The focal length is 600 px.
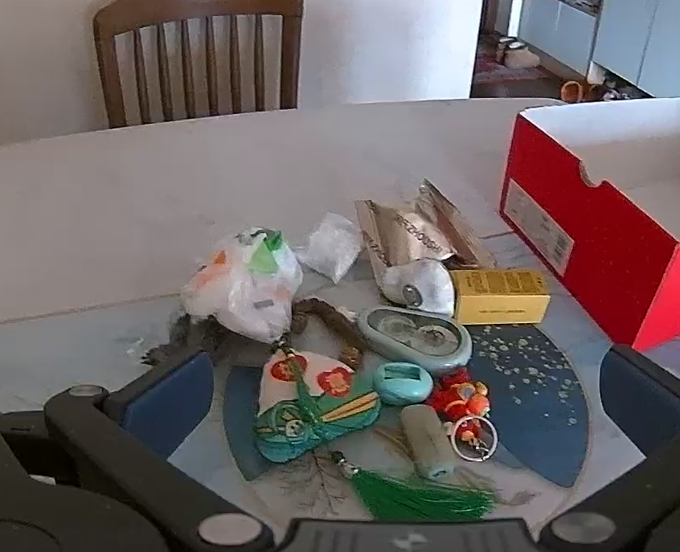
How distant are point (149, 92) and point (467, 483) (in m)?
1.145

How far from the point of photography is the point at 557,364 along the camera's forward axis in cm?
41.8

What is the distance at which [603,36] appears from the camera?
7.776 feet

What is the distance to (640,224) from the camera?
386 mm

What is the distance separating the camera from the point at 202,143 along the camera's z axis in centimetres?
65.0

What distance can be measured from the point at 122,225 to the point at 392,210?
0.250 meters

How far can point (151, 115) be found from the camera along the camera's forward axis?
126.6 centimetres

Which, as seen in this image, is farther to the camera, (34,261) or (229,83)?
(229,83)

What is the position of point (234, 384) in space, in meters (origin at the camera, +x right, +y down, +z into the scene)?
(-0.072, 0.074, 0.400)

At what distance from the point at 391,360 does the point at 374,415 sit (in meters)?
0.061

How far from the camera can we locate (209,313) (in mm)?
386

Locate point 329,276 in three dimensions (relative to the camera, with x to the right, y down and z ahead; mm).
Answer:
(-9, 0, 484)

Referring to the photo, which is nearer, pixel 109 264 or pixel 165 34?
pixel 109 264

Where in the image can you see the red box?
(664, 228)

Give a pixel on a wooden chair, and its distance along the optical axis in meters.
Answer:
[198, 51], 1.233 meters

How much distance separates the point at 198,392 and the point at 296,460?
0.241 m

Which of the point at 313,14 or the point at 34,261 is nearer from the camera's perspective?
the point at 34,261

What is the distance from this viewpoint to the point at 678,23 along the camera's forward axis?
1967 mm

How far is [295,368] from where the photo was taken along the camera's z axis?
0.359m
